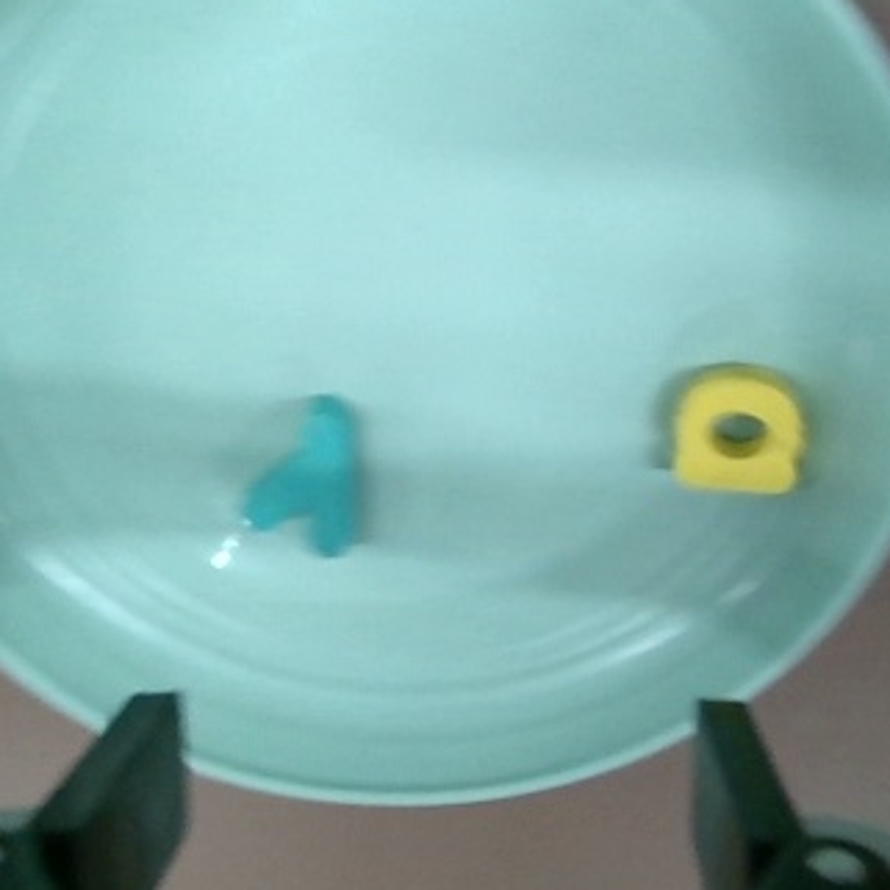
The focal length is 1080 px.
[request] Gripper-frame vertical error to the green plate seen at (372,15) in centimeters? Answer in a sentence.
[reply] The up/down move of the end effector in its own frame that lines it up with the green plate is 11.3 centimeters up.
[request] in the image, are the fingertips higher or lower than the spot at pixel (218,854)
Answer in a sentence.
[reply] The fingertips are higher in the image.
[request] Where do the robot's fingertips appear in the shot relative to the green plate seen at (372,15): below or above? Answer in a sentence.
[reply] In the shot, the robot's fingertips are below the green plate seen at (372,15).
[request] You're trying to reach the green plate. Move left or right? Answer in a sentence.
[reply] Horizontally, the green plate is offset from the gripper to the left.
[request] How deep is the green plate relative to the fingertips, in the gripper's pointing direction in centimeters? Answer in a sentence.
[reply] Counting only the direction the gripper points, the green plate is ahead of the jaw tips by 2.9 centimeters.
